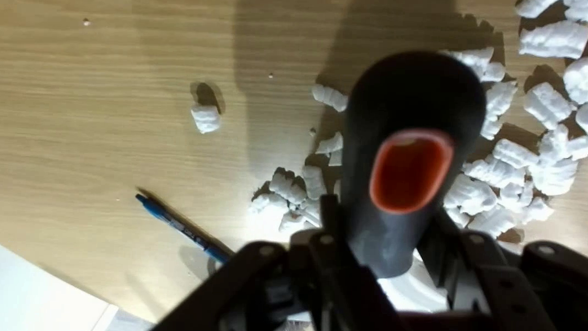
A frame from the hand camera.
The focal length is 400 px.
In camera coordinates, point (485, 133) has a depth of 266 mm.
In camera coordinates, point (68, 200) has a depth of 438 mm.
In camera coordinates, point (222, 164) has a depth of 345 mm.
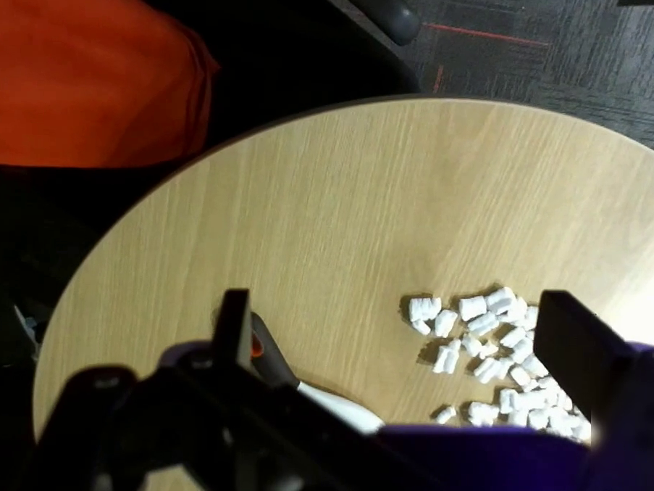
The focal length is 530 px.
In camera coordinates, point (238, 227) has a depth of 534 mm.
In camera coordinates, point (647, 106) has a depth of 1328 mm.
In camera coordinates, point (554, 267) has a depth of 568 mm.
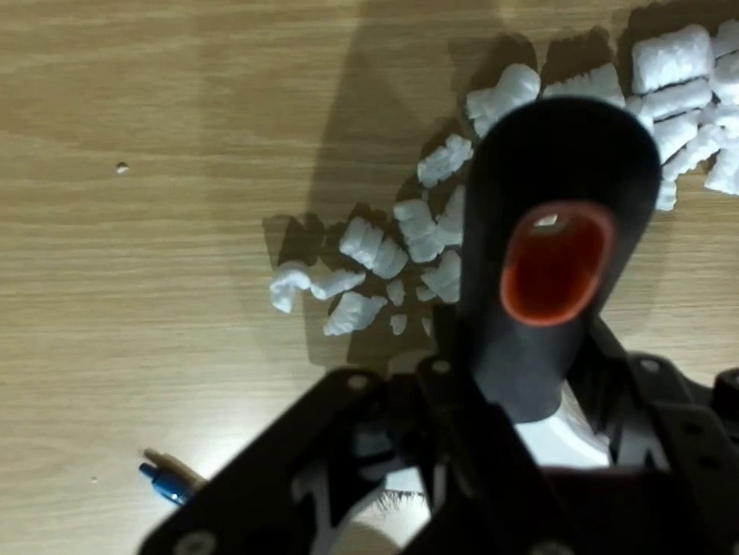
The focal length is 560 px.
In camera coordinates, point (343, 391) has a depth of 115 mm.
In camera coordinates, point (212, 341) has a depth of 293 mm.
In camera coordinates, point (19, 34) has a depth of 230 mm.
